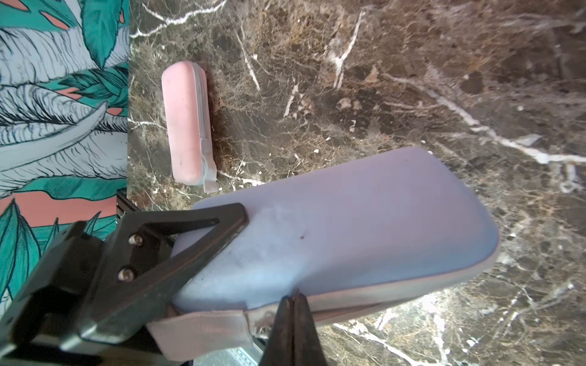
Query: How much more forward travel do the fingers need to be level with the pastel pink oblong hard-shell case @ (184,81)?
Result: Approx. 27.4 cm
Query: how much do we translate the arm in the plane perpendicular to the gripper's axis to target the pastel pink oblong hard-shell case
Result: Left 16.0 cm, up 8.4 cm
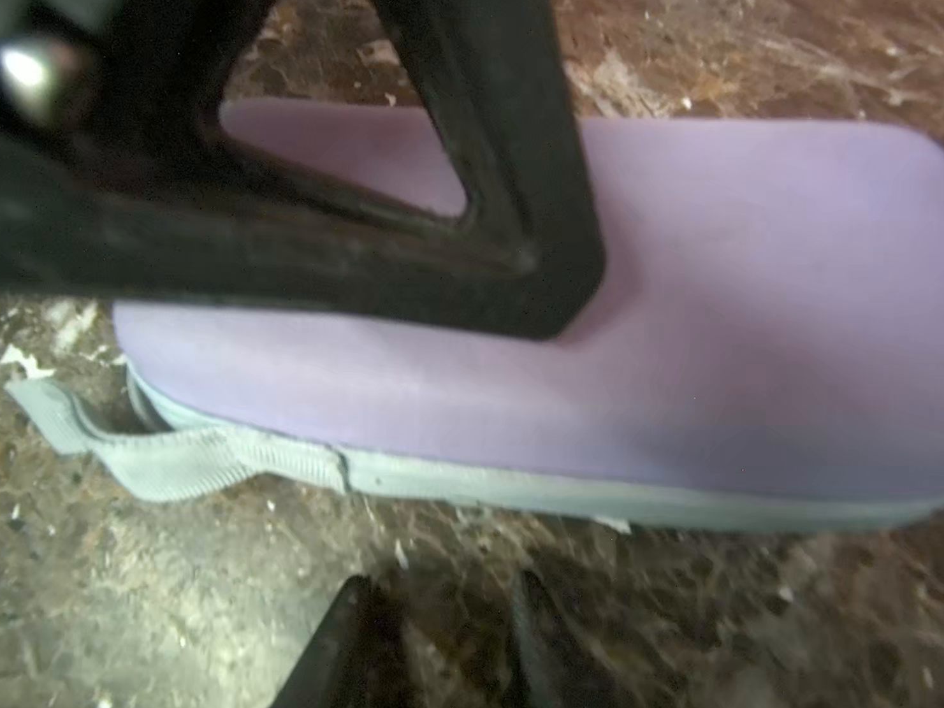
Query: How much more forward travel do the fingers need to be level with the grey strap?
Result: Approx. 1.5 cm
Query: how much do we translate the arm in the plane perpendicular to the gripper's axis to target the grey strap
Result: Left 6.1 cm, up 2.1 cm
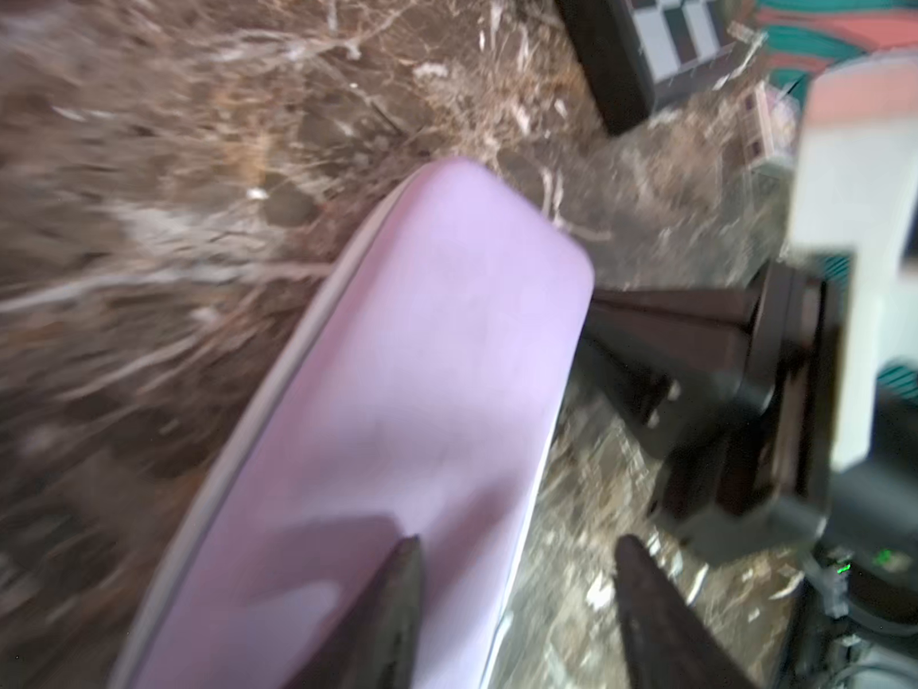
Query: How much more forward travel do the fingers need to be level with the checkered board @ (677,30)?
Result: Approx. 22.9 cm
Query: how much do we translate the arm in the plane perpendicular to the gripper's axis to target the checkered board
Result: Right 10.2 cm, up 13.7 cm
